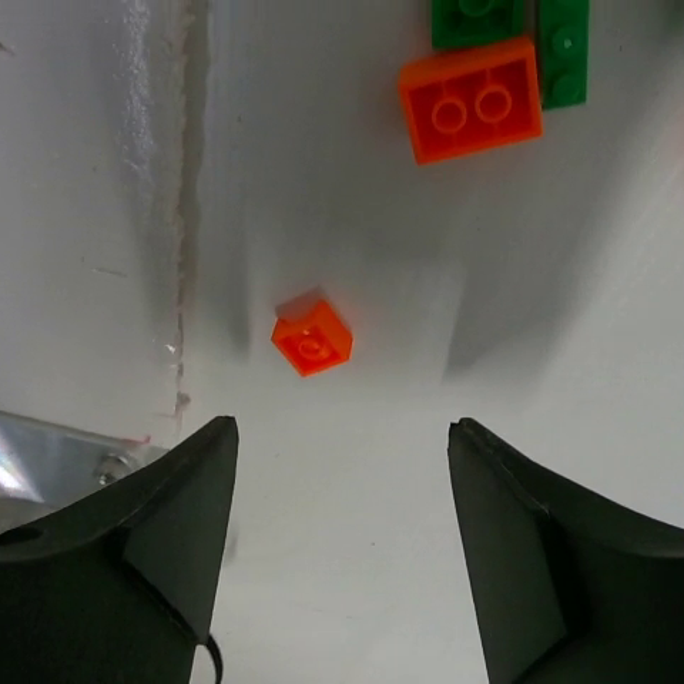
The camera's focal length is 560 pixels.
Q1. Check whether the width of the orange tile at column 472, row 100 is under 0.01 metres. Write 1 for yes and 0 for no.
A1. 0

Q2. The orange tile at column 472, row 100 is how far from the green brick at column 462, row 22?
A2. Between the green brick at column 462, row 22 and the orange tile at column 472, row 100, the distance is 0.014 metres.

